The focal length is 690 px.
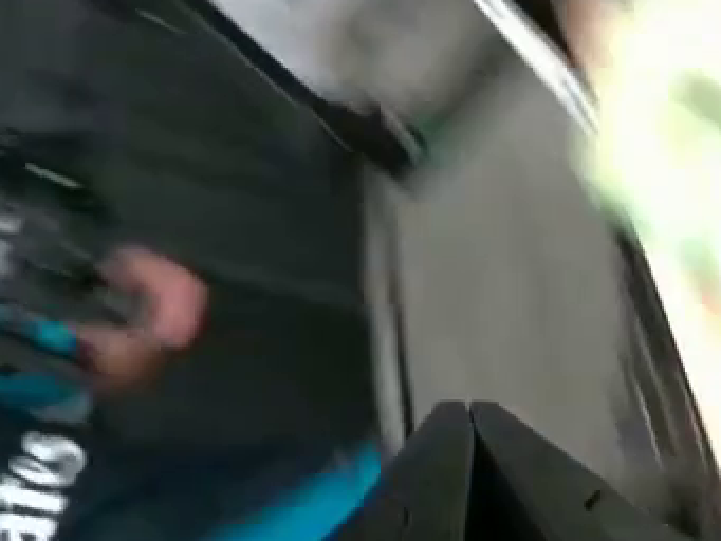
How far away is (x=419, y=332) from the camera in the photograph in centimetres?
236.3

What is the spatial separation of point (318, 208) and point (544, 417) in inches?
53.16

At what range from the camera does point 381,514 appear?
6.6 cm

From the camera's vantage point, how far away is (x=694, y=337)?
44.3 centimetres

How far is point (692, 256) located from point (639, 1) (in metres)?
0.237

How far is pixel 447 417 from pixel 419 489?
0.077ft

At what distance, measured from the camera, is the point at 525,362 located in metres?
1.836

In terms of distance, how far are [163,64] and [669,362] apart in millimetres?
2440

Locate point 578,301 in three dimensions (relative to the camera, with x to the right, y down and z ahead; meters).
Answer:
(0.558, 0.078, 1.711)

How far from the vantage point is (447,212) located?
236.9 cm

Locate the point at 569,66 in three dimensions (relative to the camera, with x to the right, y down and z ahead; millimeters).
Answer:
(190, -184, 615)

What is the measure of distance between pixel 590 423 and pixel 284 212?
1.490 meters

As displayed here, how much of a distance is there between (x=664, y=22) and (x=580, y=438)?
1.258 m

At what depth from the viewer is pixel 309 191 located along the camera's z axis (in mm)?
2740

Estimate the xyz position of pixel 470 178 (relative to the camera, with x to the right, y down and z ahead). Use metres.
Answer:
(0.370, -0.304, 2.281)

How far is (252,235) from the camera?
258.1 centimetres

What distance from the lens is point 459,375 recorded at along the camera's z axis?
2.092 meters

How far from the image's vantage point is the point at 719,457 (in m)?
0.403
